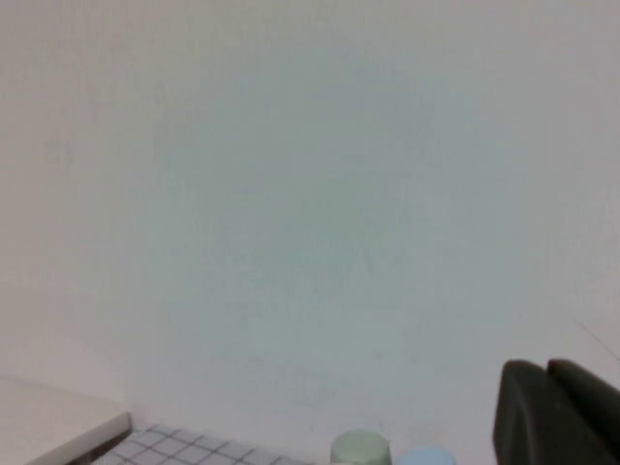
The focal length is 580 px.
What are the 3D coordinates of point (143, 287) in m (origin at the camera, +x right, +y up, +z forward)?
(-0.220, -0.066, 0.815)

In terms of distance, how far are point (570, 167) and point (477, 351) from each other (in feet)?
0.657

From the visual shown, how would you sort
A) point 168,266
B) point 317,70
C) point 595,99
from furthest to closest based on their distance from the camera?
point 168,266
point 317,70
point 595,99

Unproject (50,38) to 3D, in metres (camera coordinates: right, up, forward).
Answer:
(-0.343, 0.276, 0.807)

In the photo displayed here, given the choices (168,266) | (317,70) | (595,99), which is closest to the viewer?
(595,99)

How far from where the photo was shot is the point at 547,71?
513 millimetres

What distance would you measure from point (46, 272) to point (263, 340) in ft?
1.314

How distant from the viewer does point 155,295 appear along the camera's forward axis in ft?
2.647

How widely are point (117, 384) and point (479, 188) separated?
608 mm

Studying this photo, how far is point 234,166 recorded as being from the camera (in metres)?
0.700

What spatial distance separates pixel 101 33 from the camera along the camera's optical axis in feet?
2.487

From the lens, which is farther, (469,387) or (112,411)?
(112,411)

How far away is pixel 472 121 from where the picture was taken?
21.77 inches

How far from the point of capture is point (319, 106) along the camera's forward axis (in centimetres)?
63.0

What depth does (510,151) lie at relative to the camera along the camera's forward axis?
1.775ft

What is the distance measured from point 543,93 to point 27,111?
71.6 cm

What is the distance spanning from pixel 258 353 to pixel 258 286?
8.9cm

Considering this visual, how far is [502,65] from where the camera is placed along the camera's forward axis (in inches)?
20.91

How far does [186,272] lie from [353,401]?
0.272m

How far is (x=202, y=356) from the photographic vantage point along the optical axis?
2.584 ft

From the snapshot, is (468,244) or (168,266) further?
(168,266)

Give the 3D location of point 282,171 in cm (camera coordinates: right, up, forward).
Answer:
(-2.3, 7.8, 66.8)

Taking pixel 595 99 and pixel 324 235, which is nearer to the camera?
pixel 595 99
